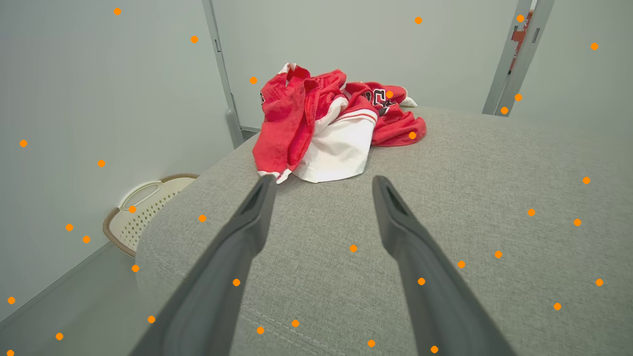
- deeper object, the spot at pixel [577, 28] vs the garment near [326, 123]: The spot at pixel [577, 28]
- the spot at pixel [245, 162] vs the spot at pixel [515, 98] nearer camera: The spot at pixel [245, 162]
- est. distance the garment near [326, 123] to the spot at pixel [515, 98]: 0.693 m
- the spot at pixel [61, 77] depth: 0.416 m
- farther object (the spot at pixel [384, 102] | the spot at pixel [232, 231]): The spot at pixel [384, 102]
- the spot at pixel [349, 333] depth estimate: 0.178 m
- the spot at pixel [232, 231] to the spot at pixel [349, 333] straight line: 0.156 m
